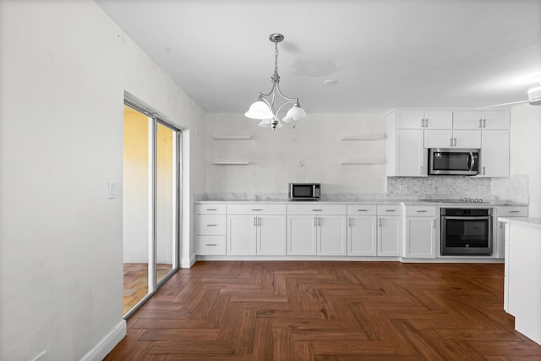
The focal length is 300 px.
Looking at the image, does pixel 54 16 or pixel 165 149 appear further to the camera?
pixel 165 149

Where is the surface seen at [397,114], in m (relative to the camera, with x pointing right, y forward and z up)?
(2.05, 4.76, 1.06)

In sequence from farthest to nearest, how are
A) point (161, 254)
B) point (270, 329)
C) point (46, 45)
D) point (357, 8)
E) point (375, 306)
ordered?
point (161, 254) → point (375, 306) → point (270, 329) → point (357, 8) → point (46, 45)

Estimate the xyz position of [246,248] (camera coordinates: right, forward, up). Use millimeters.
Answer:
(-367, 4496, -1042)

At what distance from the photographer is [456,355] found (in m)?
2.09

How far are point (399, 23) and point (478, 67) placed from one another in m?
1.43

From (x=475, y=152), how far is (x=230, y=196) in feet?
13.3

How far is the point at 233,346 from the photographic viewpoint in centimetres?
220

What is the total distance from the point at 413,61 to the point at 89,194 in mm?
3004

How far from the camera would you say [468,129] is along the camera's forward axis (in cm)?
471

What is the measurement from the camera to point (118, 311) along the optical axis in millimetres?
2299

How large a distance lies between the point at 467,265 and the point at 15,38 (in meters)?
5.38

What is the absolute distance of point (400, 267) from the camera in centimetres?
424

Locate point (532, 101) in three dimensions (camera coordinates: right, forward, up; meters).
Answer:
(2.48, 2.80, 0.75)

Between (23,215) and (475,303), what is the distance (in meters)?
3.75

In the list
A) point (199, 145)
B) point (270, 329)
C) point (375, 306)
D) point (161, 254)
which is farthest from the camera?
point (199, 145)

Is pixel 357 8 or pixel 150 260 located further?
pixel 150 260

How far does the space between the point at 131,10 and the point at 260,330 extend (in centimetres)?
259

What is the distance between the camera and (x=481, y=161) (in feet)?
15.5

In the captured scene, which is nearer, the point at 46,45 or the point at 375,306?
the point at 46,45

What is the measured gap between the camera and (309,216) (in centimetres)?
450

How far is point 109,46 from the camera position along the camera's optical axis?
2.11 meters

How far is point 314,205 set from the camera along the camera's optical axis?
4.49 metres
